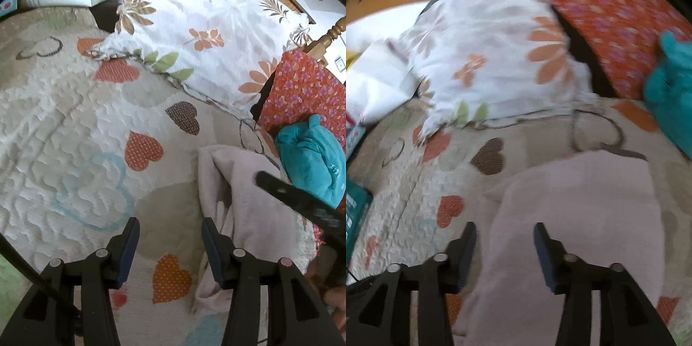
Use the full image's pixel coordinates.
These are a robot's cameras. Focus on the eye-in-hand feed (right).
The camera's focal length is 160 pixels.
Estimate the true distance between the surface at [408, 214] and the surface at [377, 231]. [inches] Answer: 4.9 inches
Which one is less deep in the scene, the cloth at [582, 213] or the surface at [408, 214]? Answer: The cloth at [582, 213]
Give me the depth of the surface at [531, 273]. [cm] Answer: 13.8 centimetres
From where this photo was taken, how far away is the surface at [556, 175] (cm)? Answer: 20.4 centimetres
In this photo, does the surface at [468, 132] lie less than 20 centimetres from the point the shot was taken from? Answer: No
